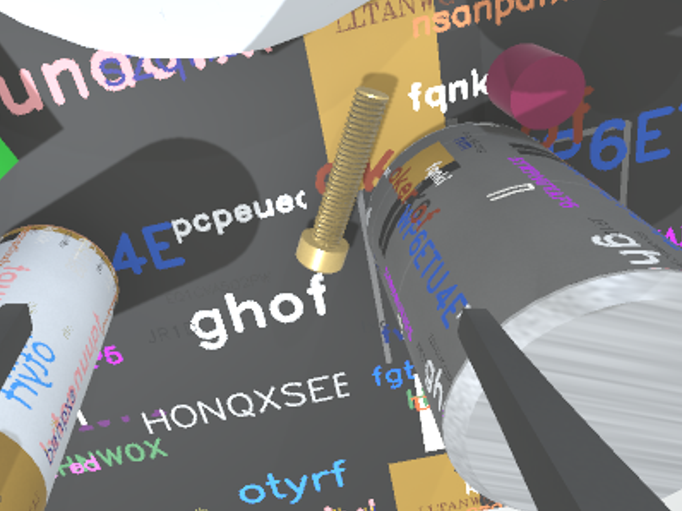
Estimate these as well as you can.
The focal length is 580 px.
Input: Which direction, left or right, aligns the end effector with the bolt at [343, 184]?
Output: right
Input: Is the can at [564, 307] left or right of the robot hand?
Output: right
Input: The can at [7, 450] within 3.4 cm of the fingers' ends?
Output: no
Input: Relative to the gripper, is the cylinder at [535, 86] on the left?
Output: no
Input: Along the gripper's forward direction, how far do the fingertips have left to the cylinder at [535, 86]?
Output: about 3.6 in
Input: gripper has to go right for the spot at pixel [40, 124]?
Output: no
